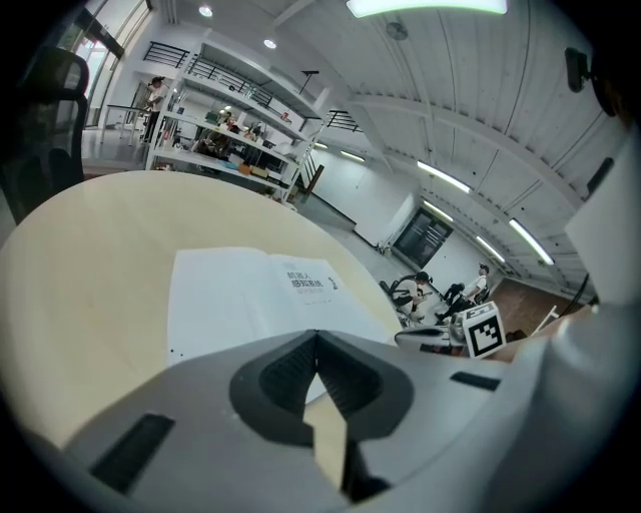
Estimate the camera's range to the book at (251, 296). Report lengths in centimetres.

22.4cm

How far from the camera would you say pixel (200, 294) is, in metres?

0.177m

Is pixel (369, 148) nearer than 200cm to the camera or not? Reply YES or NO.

NO

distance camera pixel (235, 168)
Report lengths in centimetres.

164.9cm

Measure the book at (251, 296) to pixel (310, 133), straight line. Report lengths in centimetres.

282.5cm

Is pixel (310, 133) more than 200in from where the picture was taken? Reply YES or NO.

NO

